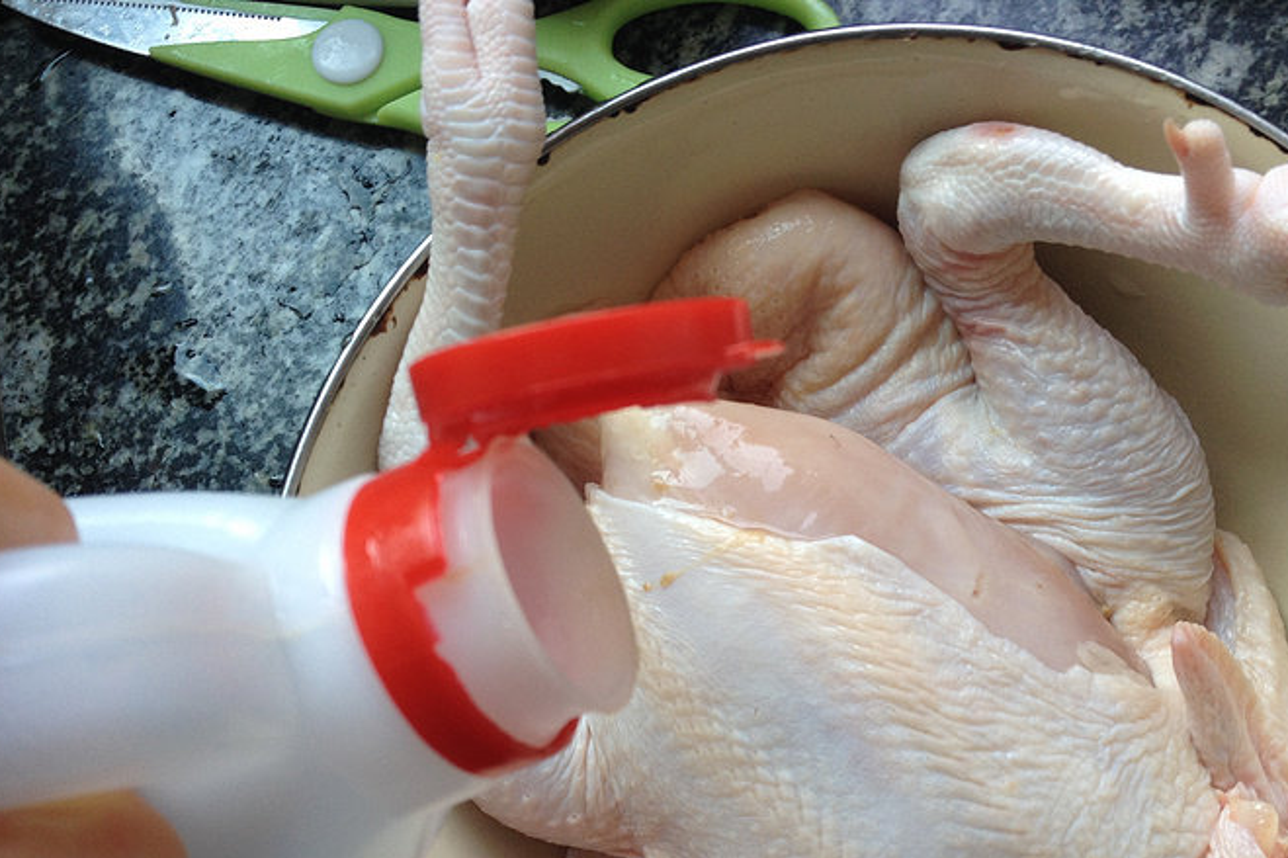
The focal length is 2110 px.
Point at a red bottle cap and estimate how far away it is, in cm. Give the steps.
Pixel: (466, 430)
Edge pixels: (376, 669), (634, 305)
Apparent size = √((634 - 376)² + (669 - 305)²) = 446 px
Physical size ≈ 5.0 cm
Depth = focal length × physical size / apparent size = 2110 × 5.0 / 446 = 23.7 cm
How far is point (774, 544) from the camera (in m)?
0.359
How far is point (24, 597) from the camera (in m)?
0.233
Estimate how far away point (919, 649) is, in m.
0.354
